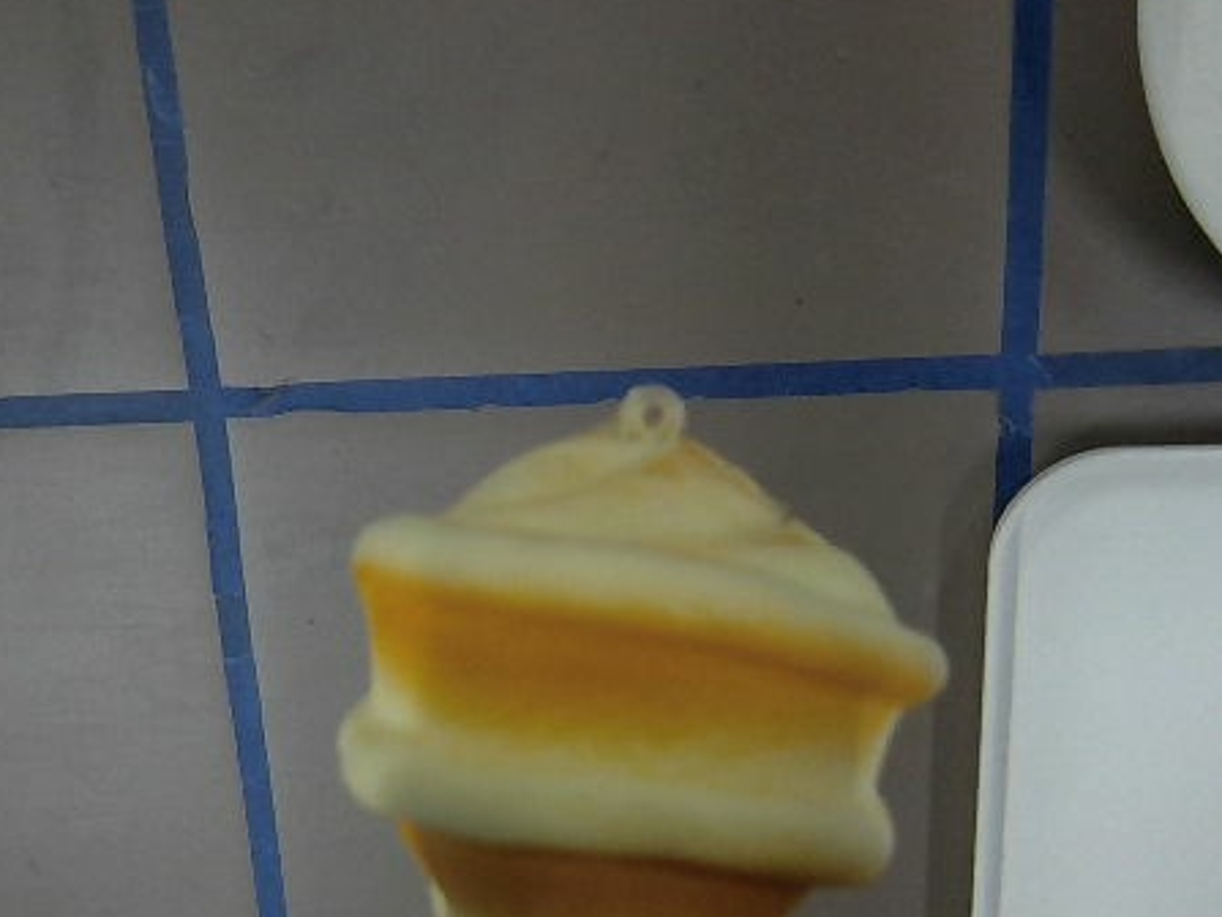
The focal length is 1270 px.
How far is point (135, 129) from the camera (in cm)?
36.5
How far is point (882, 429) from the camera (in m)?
0.368
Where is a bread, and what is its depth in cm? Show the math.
Position in the image: (631, 730)
Edge pixels: (417, 516), (788, 916)
Apparent size = √((788 − 417)² + (916 − 516)²) = 546 px
True size ≈ 5.0 cm
Depth = focal length × true size ÷ apparent size = 1270 × 5.0 ÷ 546 = 11.6 cm
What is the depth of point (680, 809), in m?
0.109
